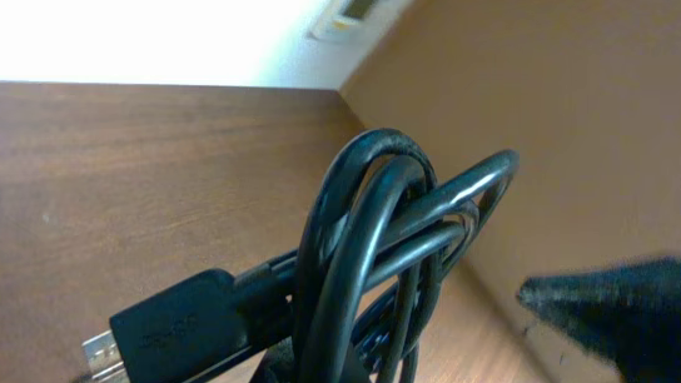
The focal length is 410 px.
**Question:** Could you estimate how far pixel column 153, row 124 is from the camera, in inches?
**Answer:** 22.3 inches.

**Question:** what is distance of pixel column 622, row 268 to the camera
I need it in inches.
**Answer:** 8.0 inches.

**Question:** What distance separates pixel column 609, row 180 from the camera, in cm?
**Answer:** 73.5 centimetres.

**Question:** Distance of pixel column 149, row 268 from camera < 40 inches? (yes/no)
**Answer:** Yes.

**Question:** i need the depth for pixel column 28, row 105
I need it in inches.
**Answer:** 18.2 inches.

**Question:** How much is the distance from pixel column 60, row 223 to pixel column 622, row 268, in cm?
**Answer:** 47.4 centimetres.

